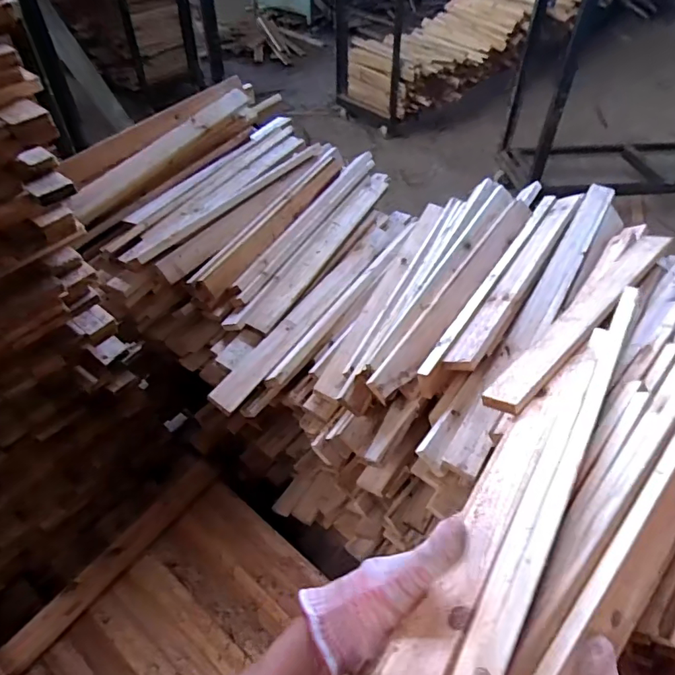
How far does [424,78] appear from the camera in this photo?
2.52 meters

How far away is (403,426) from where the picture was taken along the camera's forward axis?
652 mm

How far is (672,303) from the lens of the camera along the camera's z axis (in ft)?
2.26

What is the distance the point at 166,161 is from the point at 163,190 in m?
0.06

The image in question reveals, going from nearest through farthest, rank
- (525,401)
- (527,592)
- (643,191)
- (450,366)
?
(527,592)
(525,401)
(450,366)
(643,191)

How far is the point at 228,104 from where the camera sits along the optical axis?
3.537 ft

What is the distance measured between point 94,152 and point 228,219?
0.30 meters

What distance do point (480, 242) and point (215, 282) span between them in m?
0.45

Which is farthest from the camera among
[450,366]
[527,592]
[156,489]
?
[156,489]

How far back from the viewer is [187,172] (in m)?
1.02

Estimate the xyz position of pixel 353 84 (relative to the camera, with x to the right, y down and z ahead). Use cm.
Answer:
(8.6, -134.9, 266.4)

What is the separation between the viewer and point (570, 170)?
2569 millimetres

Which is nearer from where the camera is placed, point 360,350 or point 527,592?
point 527,592

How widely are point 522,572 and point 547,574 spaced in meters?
0.05

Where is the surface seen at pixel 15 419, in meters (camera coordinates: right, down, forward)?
(-0.447, 0.113, 0.694)

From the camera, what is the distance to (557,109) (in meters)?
1.94

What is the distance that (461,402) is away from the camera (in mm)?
638

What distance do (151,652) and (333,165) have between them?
36.84 inches

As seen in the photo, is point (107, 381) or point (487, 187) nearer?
point (107, 381)

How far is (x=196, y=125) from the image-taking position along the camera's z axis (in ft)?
3.35

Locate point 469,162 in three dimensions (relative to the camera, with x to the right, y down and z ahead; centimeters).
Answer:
(69.2, -92.1, 262.6)

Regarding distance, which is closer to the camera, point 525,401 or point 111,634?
point 525,401

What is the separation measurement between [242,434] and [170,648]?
0.36m
